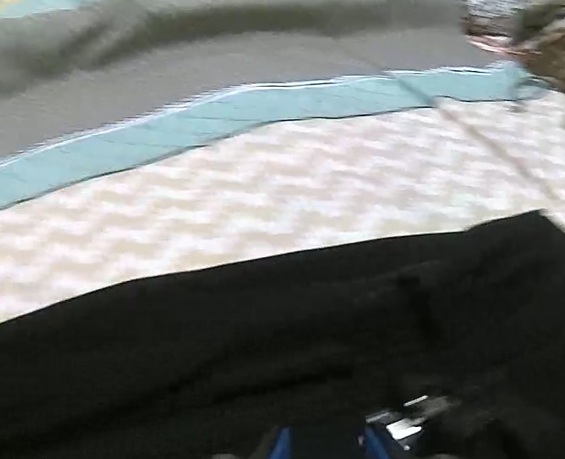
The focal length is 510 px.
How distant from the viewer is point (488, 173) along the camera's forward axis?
39.4 centimetres

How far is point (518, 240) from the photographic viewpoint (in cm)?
29.5

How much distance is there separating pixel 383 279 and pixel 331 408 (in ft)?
0.274

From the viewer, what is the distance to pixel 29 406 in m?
0.203

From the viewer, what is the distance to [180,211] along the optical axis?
0.349 meters

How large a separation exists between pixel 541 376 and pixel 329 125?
291 millimetres

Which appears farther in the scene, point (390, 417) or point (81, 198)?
point (81, 198)

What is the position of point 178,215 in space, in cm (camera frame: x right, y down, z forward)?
(-7.1, -1.1, 34.6)

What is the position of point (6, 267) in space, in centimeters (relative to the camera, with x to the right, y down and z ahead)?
(-18.3, 1.8, 30.4)

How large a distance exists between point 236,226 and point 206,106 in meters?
0.182

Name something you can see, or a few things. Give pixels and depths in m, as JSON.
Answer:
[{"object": "bedspread", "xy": [184, 205], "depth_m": 0.354}, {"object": "metal clasp", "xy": [413, 416], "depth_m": 0.203}]

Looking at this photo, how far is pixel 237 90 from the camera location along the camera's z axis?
493mm

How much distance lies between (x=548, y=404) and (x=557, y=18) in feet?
1.891

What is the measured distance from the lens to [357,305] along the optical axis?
0.252 metres

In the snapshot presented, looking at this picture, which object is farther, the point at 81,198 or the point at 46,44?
the point at 46,44

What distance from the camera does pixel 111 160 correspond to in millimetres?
404

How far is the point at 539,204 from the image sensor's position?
1.187 feet

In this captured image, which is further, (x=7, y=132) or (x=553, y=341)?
(x=7, y=132)
